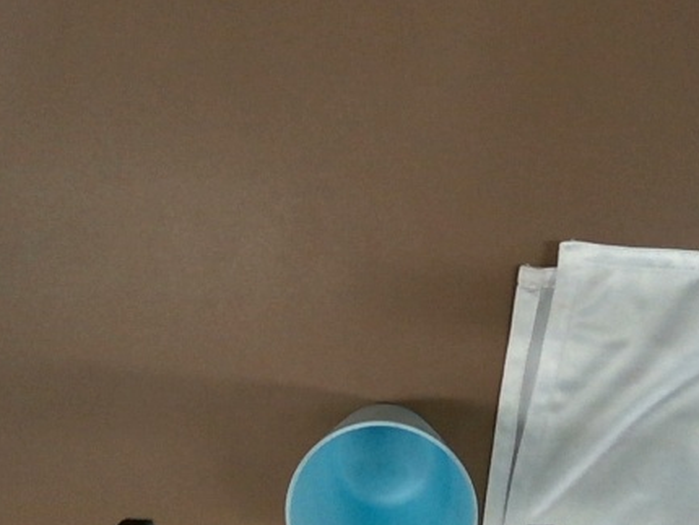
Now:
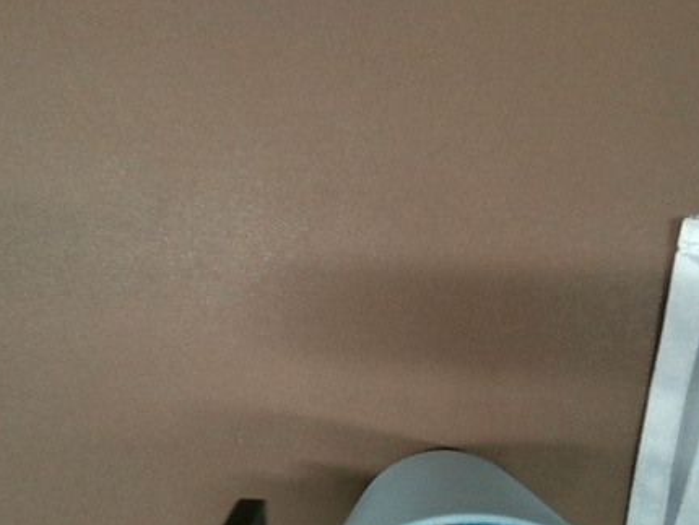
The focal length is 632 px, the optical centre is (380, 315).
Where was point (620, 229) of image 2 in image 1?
[482, 274]
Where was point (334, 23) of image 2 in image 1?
[314, 157]
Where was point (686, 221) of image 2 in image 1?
[521, 267]
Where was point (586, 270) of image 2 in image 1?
[463, 298]
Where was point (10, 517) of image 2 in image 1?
[129, 450]
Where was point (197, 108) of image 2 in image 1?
[236, 207]
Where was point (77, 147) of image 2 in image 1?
[165, 231]
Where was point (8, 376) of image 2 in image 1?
[127, 366]
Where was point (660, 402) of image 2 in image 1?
[510, 373]
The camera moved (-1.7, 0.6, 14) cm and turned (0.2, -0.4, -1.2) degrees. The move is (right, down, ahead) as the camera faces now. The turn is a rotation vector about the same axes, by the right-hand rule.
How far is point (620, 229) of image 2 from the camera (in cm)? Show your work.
In image 1: (482, 274)
Lens distortion: small
Corrected for the turn = (482, 274) rotated by (-0.2, 0.4, 1.2) degrees = (487, 278)
Disparity in x = 487 - 620 = -133 px
Pixels from centre = 487 - 380 = 107 px
Depth = (focal length * move right - pixels from centre * move ahead) / disparity = (632 * (-1.7) - 107 * 14) / (-133) = (-1074.4 - 1498) / (-133) = -2572.4 / (-133) = 19.3 cm
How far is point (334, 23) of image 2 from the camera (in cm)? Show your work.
In image 1: (314, 157)
Lens distortion: small
Corrected for the turn = (314, 157) rotated by (-0.2, 0.4, 1.2) degrees = (322, 158)
Disparity in y = 158 - 23 = 135 px
Pixels from centre = 158 - 315 = -157 px
Depth = (focal length * move down - pixels from centre * move ahead) / disparity = (632 * 0.6 - (-157) * 14) / 135 = (379.2 - (-2198)) / 135 = 2577.2 / 135 = 19.1 cm
